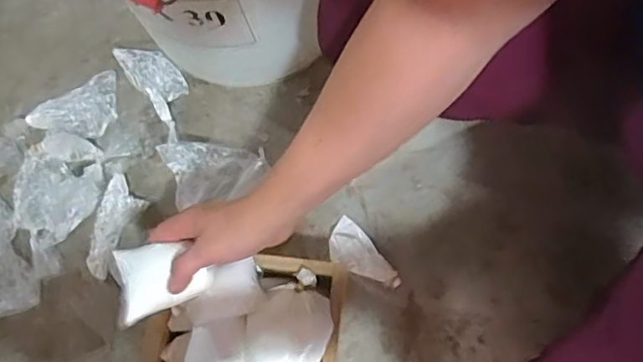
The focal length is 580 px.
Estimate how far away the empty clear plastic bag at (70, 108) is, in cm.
70.3
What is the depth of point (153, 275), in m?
0.488
